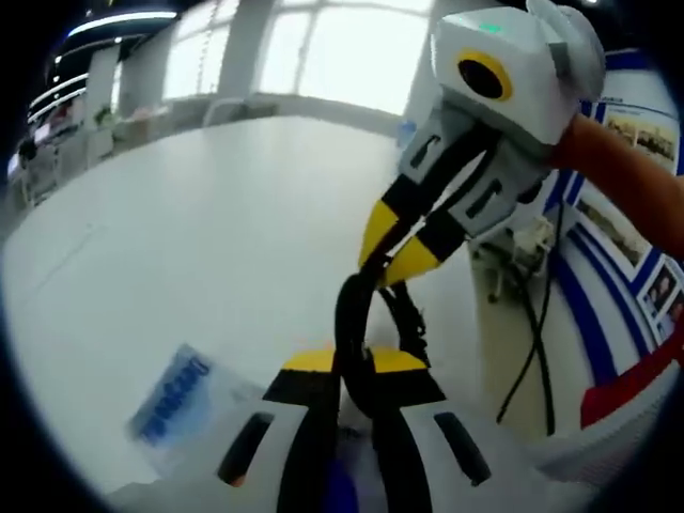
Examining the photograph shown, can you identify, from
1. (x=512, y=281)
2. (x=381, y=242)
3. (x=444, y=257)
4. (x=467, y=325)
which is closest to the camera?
(x=444, y=257)

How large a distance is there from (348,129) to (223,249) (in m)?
1.33

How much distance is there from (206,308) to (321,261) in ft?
0.46

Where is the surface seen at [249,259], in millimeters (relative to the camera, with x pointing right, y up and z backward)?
(-116, -9, -242)

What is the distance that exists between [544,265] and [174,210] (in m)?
1.88

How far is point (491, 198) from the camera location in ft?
0.34

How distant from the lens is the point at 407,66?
1473mm

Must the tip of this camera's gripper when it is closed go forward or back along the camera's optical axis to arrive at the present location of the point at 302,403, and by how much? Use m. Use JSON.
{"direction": "back", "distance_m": 0.065}

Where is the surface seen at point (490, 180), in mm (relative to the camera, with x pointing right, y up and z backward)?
(76, 39, -104)

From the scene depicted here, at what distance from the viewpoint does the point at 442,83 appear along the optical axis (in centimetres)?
9.3

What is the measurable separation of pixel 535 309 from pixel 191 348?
198.1 cm

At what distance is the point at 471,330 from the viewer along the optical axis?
0.22 metres

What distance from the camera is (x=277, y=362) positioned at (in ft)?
0.52

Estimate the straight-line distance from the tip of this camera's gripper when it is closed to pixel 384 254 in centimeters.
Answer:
5.8

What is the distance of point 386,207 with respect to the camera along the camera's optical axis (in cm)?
13.9

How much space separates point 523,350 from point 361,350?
5.370 ft

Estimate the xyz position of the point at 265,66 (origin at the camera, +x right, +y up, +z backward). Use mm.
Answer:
(-951, 2053, -1766)

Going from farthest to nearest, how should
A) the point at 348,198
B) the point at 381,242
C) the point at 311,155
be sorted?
the point at 311,155, the point at 348,198, the point at 381,242

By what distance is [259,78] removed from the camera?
1847 millimetres

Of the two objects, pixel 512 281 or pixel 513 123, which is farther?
pixel 512 281

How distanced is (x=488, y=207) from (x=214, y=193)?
0.40m

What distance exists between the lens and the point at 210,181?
0.38m

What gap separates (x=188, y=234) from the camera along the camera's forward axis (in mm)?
247

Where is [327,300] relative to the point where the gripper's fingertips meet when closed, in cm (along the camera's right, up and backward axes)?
(-2.1, 0.1, -9.7)

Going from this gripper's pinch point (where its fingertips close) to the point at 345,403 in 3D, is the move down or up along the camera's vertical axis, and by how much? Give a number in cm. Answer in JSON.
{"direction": "down", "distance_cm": 6.2}

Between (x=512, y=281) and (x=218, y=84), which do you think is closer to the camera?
(x=512, y=281)

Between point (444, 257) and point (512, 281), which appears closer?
point (444, 257)
